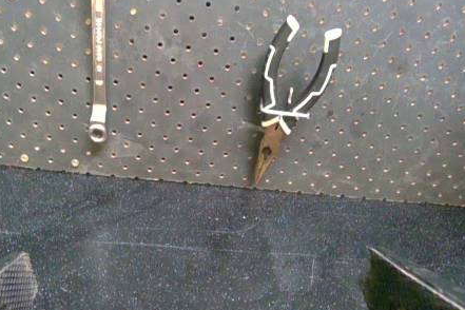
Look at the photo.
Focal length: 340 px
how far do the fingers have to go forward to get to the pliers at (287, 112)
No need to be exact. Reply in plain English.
22cm along the approach axis.
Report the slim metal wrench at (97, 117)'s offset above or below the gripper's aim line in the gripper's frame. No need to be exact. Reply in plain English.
The gripper should go 5cm down.
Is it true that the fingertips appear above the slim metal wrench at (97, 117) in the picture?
No.
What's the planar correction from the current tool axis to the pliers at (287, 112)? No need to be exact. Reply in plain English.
Shift 7cm to the right and 4cm down.
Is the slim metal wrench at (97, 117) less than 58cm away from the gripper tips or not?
yes
